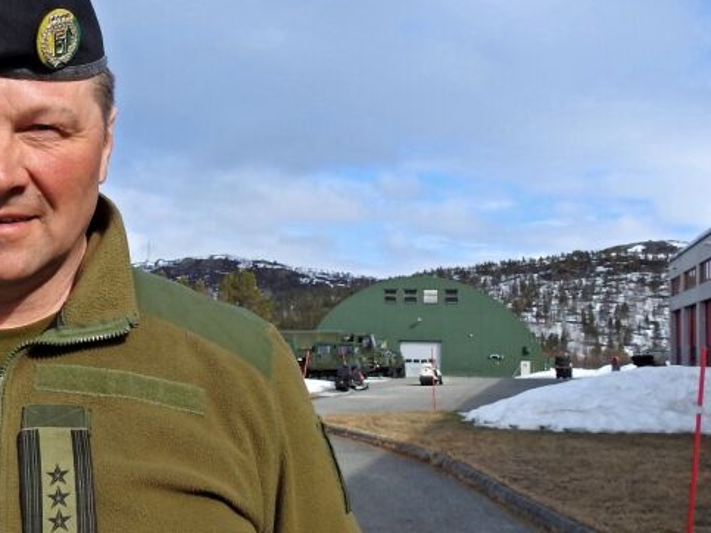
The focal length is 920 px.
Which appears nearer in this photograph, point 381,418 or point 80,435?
point 80,435

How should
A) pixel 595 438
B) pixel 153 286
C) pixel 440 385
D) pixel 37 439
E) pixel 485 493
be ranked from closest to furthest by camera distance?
pixel 37 439, pixel 153 286, pixel 485 493, pixel 595 438, pixel 440 385

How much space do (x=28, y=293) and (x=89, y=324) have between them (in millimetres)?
124

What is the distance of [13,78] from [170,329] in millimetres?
497

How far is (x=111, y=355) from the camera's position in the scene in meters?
1.50

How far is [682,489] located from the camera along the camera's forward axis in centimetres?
1221

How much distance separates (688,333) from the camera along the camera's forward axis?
202ft

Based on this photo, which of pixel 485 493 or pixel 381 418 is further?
pixel 381 418

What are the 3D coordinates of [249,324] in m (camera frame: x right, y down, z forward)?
(-0.20, 0.11, 1.69)

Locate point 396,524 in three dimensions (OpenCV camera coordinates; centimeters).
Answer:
(42, 283, 1019)

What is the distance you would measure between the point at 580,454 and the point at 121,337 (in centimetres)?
1510

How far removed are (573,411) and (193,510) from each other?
20740 mm

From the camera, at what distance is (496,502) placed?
11.8 m

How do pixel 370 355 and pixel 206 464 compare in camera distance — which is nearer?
pixel 206 464

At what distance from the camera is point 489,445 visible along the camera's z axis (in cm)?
1675

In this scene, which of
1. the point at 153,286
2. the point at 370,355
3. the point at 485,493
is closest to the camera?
the point at 153,286

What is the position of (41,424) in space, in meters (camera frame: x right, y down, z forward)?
(-0.49, 0.25, 1.39)

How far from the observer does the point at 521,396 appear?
76.2ft

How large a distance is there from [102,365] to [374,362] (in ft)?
190

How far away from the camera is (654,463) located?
14.6m

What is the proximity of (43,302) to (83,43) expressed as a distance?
1.47 ft

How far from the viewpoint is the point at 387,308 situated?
7685 cm

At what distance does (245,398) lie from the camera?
1.54m
